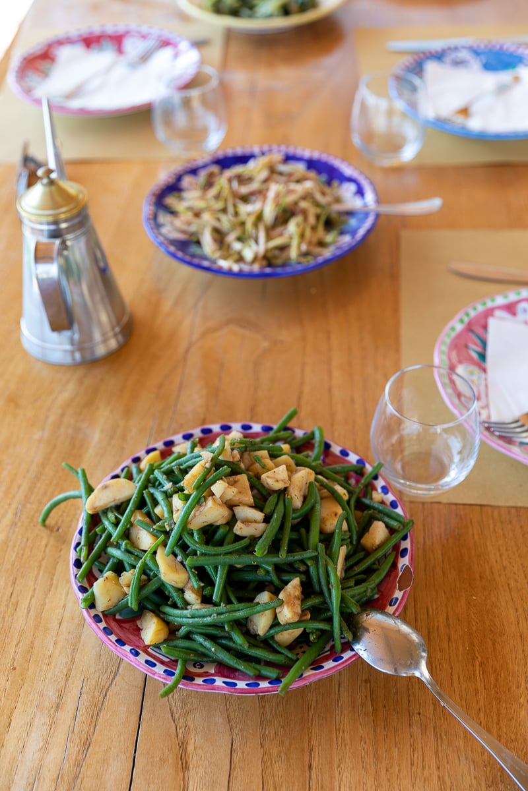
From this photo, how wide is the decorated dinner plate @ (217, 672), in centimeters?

25.5 centimeters

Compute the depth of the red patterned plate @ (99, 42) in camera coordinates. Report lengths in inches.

63.3 inches

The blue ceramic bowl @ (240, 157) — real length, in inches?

10.3 inches

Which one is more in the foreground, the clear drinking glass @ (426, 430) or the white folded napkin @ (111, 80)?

The clear drinking glass

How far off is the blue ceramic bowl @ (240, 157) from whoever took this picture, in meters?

1.339 meters

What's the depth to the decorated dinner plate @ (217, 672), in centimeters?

85.7 centimeters

